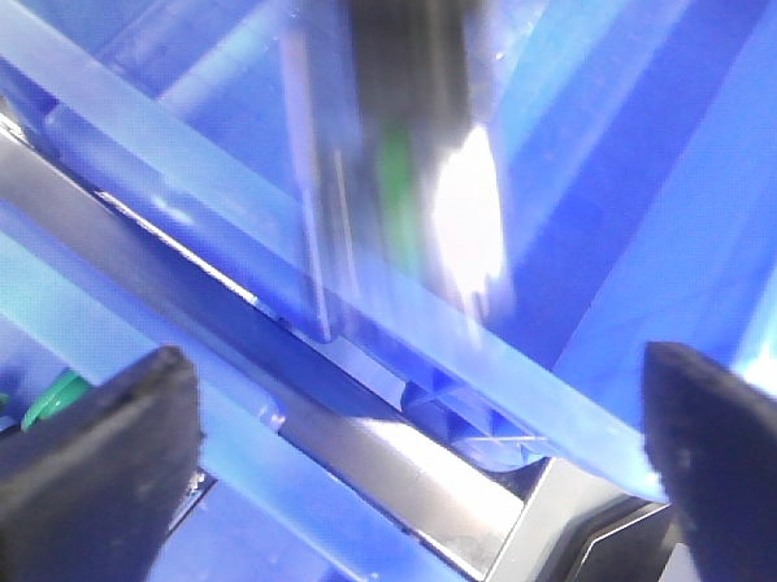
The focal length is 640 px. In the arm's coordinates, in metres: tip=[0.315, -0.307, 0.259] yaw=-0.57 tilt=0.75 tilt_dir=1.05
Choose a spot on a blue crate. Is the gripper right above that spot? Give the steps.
Blue crate: at (659, 134)
Spot straight below the gripper: (418, 479)
Gap right in the image ~ 0.145 m
Gap up in the image ~ 0.206 m
Image right, in the arm's axes = (cos(yaw), sin(yaw)) = (cos(-0.57), sin(-0.57)) = (0.842, -0.540)
Image up, in the arm's axes = (-sin(yaw), cos(yaw)) = (0.540, 0.842)
Move = gap right * image right + gap up * image up = 0.145 * (0.842, -0.540) + 0.206 * (0.540, 0.842) = (0.233, 0.095) m
Target = tip + move = (0.315, -0.307) + (0.233, 0.095) = (0.548, -0.212) m
Length of the move = sqrt(0.233**2 + 0.095**2) = 0.252 m
Lined up (within 0.02 m)? 0.252 >= 0.02, so no
